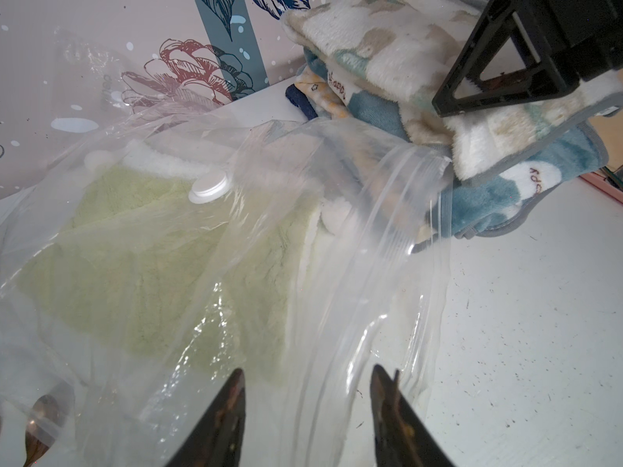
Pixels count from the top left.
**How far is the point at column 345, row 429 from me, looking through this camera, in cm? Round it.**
25

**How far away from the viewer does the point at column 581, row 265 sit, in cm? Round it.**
30

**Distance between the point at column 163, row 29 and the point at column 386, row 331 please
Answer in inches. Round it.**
22

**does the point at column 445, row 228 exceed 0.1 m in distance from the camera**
Yes

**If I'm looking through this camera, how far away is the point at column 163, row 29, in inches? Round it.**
17

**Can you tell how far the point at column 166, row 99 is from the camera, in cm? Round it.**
50

